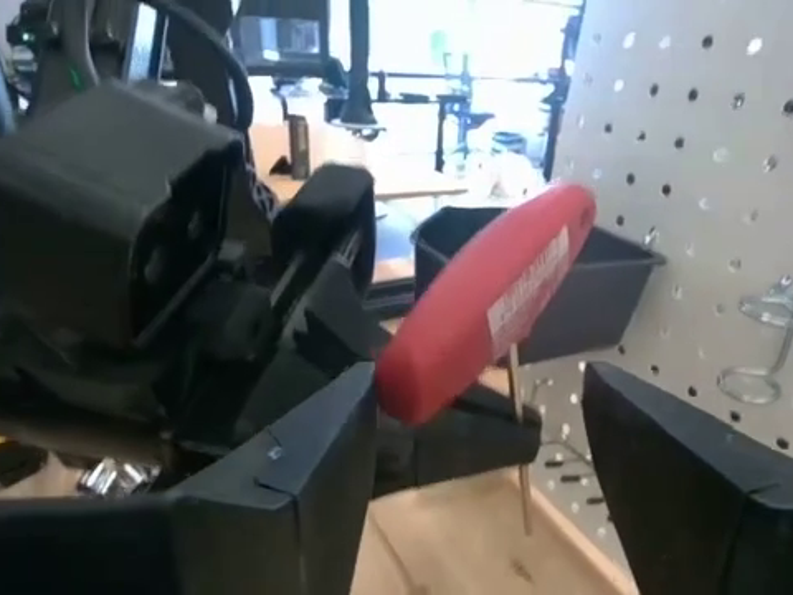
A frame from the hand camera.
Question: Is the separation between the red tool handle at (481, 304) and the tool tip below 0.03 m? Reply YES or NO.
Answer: YES

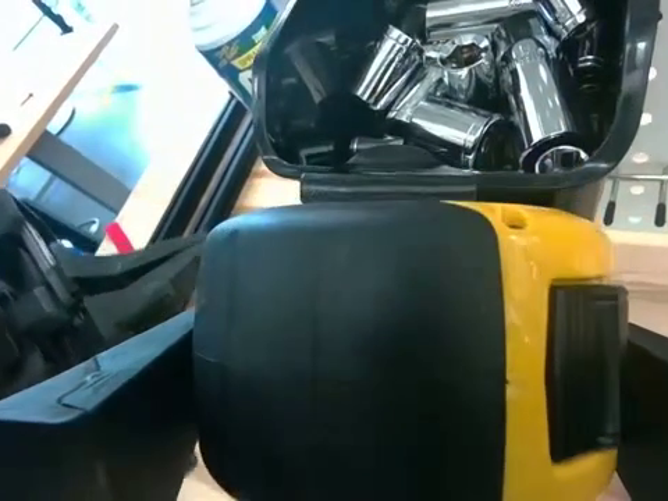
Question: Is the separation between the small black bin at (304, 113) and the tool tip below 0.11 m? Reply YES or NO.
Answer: YES

